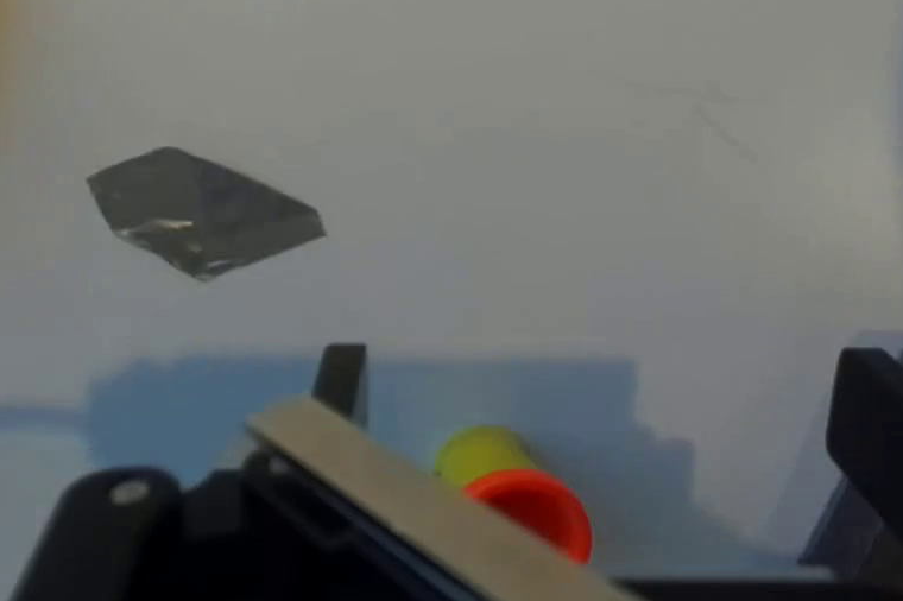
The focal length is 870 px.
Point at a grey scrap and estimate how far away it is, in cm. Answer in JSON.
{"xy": [194, 213], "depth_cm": 28.9}
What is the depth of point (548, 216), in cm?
30.6
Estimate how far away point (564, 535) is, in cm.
29.3
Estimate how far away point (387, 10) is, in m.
0.281
